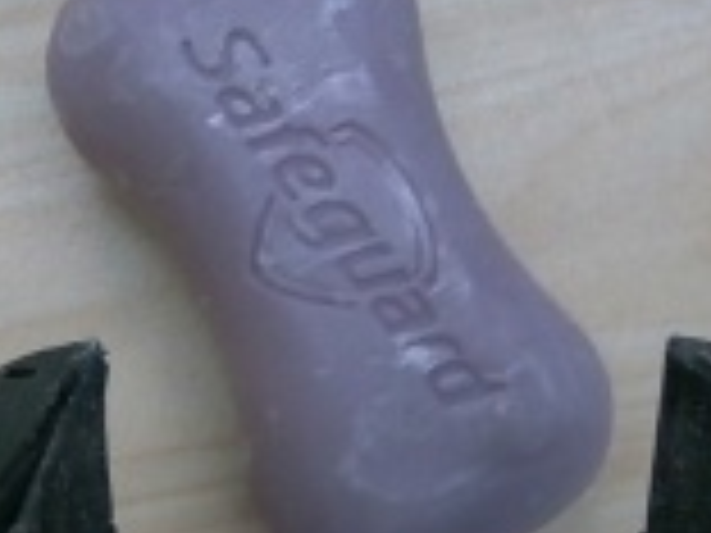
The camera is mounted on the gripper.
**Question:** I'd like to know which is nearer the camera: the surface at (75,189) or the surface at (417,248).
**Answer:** surface at (417,248)

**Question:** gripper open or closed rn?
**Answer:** Open.

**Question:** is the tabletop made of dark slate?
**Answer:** No, it looks like light wood.

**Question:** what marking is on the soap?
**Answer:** It has the word Safeguard and a shield outline pressed into it.

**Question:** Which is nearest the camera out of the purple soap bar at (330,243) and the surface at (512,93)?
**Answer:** purple soap bar at (330,243)

